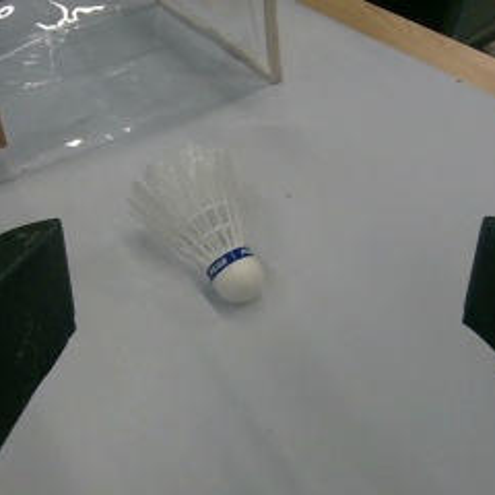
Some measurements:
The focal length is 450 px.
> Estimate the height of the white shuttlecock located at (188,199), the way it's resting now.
It stands 2.0in high.
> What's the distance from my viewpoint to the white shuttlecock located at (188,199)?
It's roughly 9.0in from the lens.
